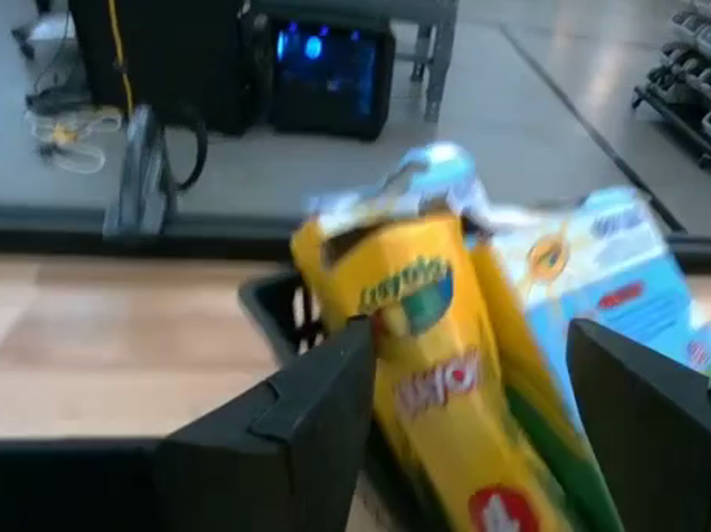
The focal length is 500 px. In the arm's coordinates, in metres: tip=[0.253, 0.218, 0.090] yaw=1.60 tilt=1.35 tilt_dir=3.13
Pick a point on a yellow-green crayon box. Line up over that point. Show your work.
Yellow-green crayon box: pixel (433, 379)
Where the gripper would land: (476, 344)
Gap right in the image ≈ -0.008 m
Gap up in the image ≈ -0.010 m
Image right, in the arm's axes = (cos(yaw), sin(yaw)) = (cos(1.60), sin(1.60)) = (-0.029, 1.000)
Image up, in the arm's axes = (-sin(yaw), cos(yaw)) = (-1.000, -0.029)
Move = gap right · image right + gap up · image up = -0.008 · (-0.029, 1.000) + (-0.010) · (-1.000, -0.029) = (0.010, -0.008) m
Target = tip + move = (0.253, 0.218) + (0.010, -0.008) = (0.263, 0.210) m
Length of the move = √(0.010² + (-0.008)²) = 0.013 m
Already lined up (within 0.02 m)? 0.013 < 0.02, so yes
